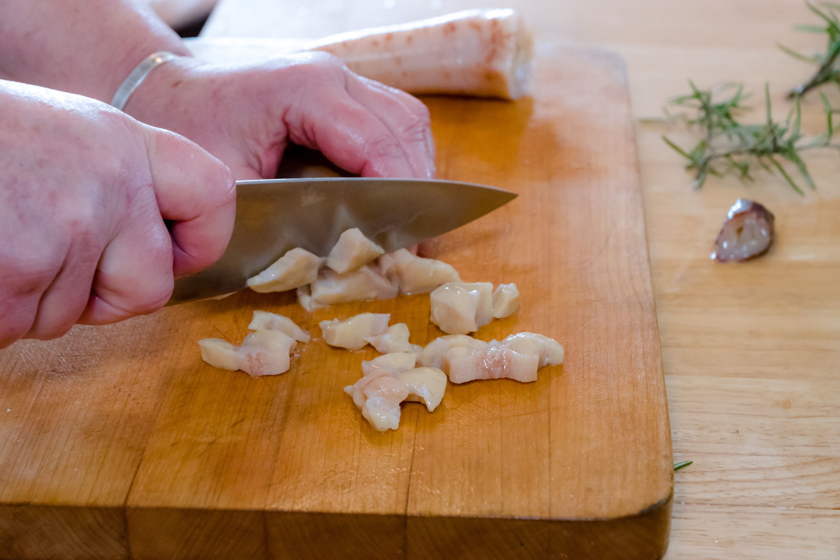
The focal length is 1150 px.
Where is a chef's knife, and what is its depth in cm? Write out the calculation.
Pixel: (332, 215)
Endpoints: (176, 281), (511, 193)
Size in the image = √((511 - 176)² + (281 - 193)²) = 346 px
Physical size ≈ 17.4 cm
Distance = focal length × physical size / size in the image = 1150 × 17.4 / 346 = 57.8 cm
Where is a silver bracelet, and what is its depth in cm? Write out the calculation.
Pixel: (139, 77)
Endpoints: (111, 103), (166, 51)
Size in the image = √((166 - 111)² + (103 - 51)²) = 76 px
Physical size ≈ 4.2 cm
Distance = focal length × physical size / size in the image = 1150 × 4.2 / 76 = 63.6 cm
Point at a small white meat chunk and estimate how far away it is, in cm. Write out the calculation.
Pixel: (251, 353)
Endpoints: (201, 354), (293, 349)
Size in the image = √((293 - 201)² + (354 - 349)²) = 92 px
Physical size ≈ 4.3 cm
Distance = focal length × physical size / size in the image = 1150 × 4.3 / 92 = 53.8 cm
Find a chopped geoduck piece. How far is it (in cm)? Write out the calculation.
Pixel: (492, 357)
Endpoints: (418, 359), (563, 354)
Size in the image = √((563 - 418)² + (359 - 354)²) = 145 px
Physical size ≈ 6.7 cm
Distance = focal length × physical size / size in the image = 1150 × 6.7 / 145 = 53.1 cm
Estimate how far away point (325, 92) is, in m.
0.601
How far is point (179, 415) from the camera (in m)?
0.526
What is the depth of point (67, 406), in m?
0.530
